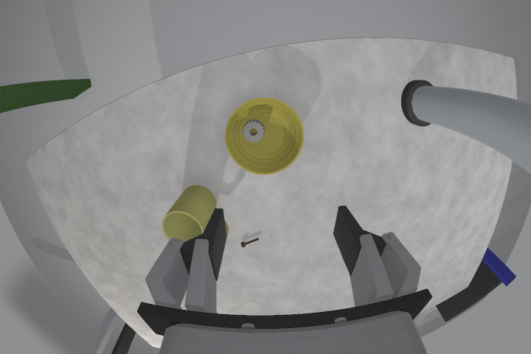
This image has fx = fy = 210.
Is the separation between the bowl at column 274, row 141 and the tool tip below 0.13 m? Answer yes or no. No
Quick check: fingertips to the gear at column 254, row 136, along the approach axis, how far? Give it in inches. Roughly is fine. ~8 in
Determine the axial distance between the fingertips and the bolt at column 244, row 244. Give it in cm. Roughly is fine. ~21 cm
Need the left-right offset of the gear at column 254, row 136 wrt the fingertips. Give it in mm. 27 mm left
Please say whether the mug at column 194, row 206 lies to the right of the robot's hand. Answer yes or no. No
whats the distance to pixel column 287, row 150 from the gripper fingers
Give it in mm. ~223 mm
